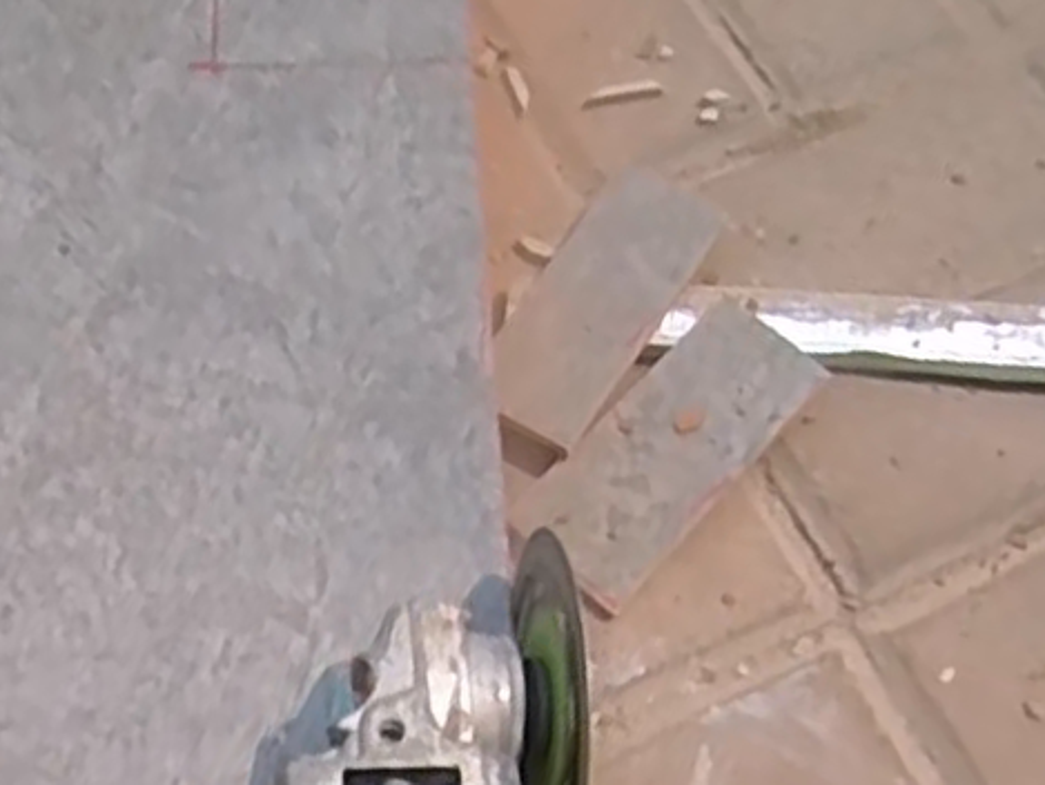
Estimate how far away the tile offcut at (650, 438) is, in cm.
54.1
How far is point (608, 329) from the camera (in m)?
0.56
